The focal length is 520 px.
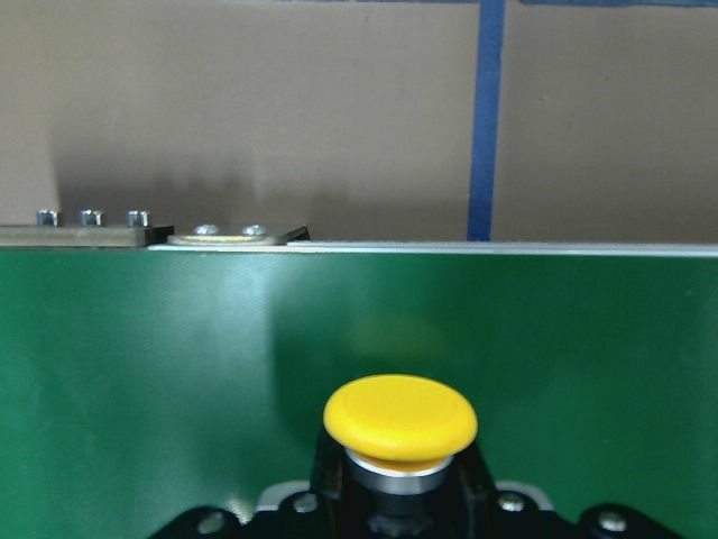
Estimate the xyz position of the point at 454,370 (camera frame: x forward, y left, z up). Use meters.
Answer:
(0.161, -0.029, -0.030)

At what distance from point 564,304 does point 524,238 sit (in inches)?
2.68

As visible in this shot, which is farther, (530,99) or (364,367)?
(530,99)

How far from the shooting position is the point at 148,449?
0.168m

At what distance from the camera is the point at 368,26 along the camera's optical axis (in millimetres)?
209

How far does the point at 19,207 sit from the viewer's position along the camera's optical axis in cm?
22.4

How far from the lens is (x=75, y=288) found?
0.158 m

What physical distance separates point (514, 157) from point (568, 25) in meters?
0.055

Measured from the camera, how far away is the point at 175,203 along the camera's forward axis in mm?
222

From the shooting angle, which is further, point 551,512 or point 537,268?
point 537,268

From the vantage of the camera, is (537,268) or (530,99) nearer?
(537,268)

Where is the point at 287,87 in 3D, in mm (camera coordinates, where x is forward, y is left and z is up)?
(214, 30, 76)

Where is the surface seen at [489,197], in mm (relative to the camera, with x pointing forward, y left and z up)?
(218, -53, 31)

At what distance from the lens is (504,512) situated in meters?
0.109

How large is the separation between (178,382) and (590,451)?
0.132m

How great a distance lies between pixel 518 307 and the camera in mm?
158

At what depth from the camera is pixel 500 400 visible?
163mm

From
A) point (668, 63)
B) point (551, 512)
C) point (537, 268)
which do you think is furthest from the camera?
point (668, 63)

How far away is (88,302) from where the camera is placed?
0.159m

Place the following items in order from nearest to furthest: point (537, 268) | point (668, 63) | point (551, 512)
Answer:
point (551, 512)
point (537, 268)
point (668, 63)

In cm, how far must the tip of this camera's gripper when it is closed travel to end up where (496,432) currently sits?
3.1

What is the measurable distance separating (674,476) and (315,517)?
125mm

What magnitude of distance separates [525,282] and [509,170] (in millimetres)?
76

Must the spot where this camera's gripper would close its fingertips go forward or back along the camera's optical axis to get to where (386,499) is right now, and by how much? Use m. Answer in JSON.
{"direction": "back", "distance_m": 0.043}

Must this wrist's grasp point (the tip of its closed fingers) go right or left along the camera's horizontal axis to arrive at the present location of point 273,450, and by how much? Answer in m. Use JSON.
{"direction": "left", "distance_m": 0.041}

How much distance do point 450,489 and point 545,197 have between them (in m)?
0.138

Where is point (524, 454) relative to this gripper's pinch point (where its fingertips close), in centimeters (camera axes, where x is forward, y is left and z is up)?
(0.5, -3.9, -0.1)
